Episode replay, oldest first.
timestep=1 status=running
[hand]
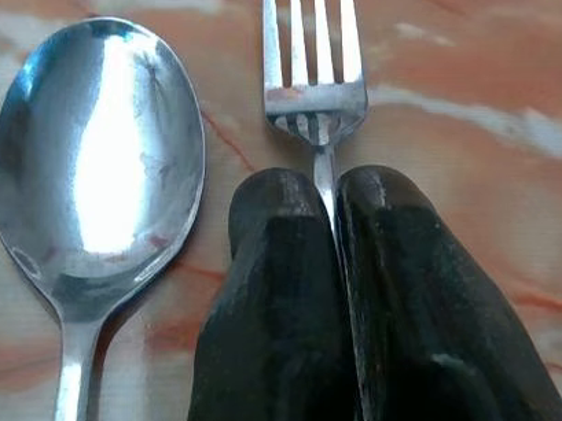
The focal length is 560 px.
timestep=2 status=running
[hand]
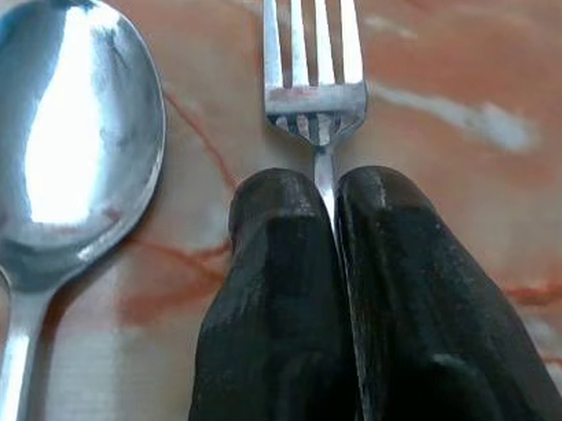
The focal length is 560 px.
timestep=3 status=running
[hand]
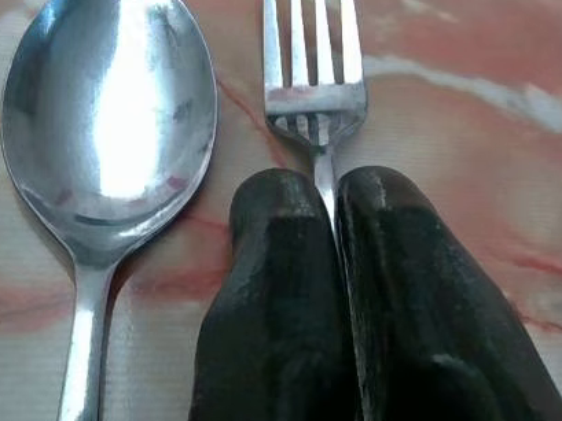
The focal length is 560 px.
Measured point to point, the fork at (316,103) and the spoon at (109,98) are 5.0 cm apart.
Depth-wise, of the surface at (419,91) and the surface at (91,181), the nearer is the surface at (91,181).
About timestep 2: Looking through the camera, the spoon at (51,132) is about 11.6 cm away.
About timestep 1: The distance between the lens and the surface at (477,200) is 13.1 cm.
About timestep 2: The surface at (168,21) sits 13.7 cm from the camera.
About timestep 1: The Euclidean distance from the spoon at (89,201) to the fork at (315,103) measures 5.9 cm.
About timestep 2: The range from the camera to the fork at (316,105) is 13.9 cm.
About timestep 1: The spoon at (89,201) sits 10.8 cm from the camera.
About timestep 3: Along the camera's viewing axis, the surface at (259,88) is 13.3 cm out.
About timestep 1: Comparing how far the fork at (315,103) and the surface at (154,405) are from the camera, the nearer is the surface at (154,405).
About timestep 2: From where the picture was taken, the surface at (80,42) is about 12.9 cm away.
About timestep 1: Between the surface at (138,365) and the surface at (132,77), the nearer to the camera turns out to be the surface at (138,365).
